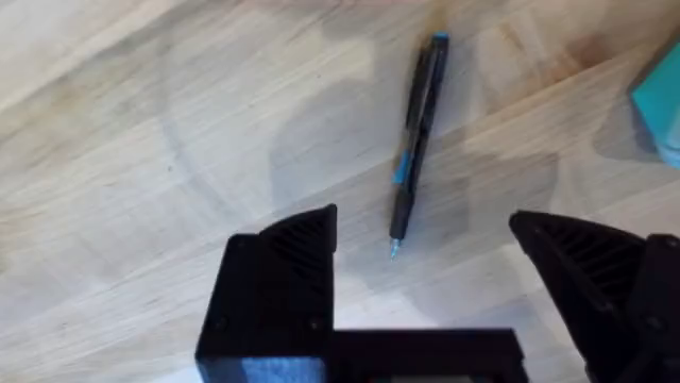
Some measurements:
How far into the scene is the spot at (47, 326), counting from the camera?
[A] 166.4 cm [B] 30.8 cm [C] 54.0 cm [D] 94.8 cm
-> [B] 30.8 cm
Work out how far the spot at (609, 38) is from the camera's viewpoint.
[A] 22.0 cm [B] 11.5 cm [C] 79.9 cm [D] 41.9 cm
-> [A] 22.0 cm
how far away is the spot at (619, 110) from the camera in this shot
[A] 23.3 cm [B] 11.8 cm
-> [A] 23.3 cm
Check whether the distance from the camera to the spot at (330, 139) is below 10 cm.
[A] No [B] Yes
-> [A] No
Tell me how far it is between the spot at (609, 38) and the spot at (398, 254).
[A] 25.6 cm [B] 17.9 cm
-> [B] 17.9 cm
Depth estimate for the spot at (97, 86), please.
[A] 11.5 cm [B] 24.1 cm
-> [B] 24.1 cm
